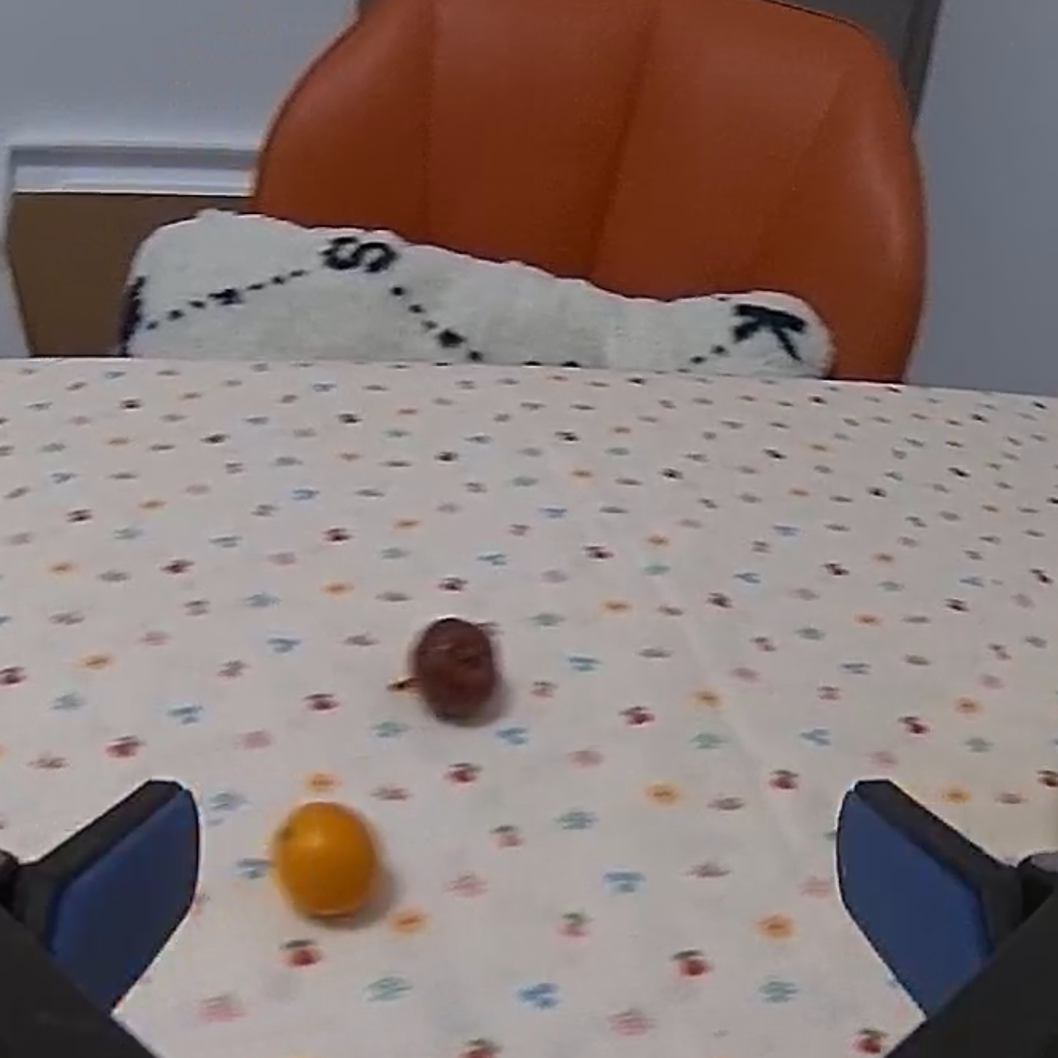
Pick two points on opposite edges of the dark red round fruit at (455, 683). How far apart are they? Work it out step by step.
Physical span ≈ 2.8 cm
Endpoints: (455, 619), (455, 721)
Apparent span = 721 - 619 = 102 px
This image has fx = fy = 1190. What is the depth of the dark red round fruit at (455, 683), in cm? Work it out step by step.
Distance = focal length · physical span / apparent span = 1190 · 2.8 / 102 = 32.7 cm
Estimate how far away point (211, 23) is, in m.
1.49
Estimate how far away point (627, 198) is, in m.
0.83
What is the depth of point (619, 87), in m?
0.81
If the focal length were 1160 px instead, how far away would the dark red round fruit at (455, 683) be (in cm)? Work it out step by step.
Distance = focal length · physical span / apparent span = 1160 · 2.8 / 102 = 31.8 cm
